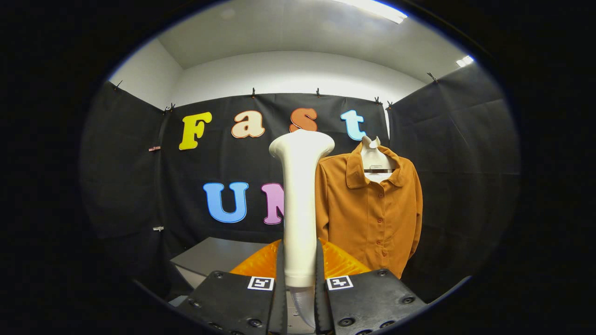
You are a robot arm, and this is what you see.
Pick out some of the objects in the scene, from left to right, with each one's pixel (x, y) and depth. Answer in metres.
yellow letter F: [194, 124], 0.873 m
blue letter U: [213, 190], 0.888 m
purple letter N: [274, 191], 0.967 m
white mannequin torso: [372, 158], 0.488 m
brown button-up shirt: [379, 224], 0.438 m

